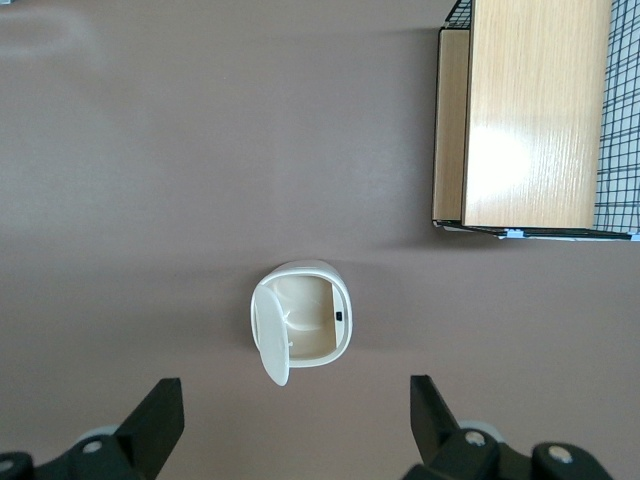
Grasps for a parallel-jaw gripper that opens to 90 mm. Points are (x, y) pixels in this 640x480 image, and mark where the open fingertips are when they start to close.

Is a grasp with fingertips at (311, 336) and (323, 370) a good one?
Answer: Yes

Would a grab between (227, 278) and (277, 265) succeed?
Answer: No

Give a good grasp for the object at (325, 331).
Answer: [[246, 297], [296, 312]]

